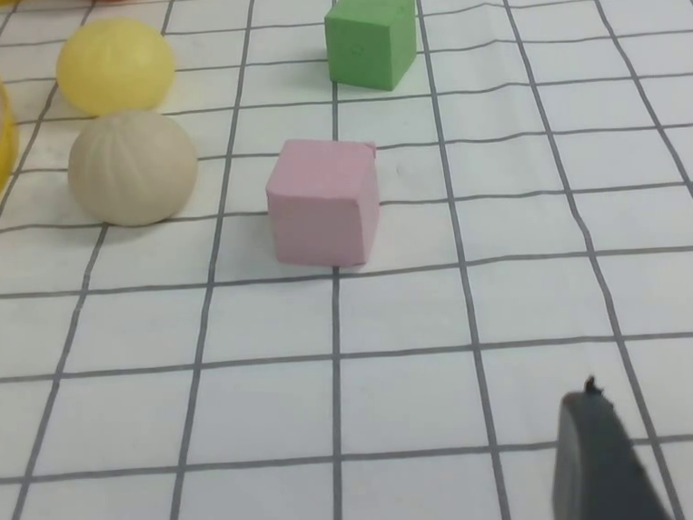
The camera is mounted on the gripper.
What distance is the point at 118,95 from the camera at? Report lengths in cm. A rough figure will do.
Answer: 39 cm.
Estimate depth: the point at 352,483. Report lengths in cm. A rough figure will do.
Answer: 25 cm.
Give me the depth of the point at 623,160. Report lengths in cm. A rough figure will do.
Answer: 34 cm.
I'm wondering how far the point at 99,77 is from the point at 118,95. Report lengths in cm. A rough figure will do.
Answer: 1 cm.
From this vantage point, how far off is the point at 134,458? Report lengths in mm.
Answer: 264 mm.
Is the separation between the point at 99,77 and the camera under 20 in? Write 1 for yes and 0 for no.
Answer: 1
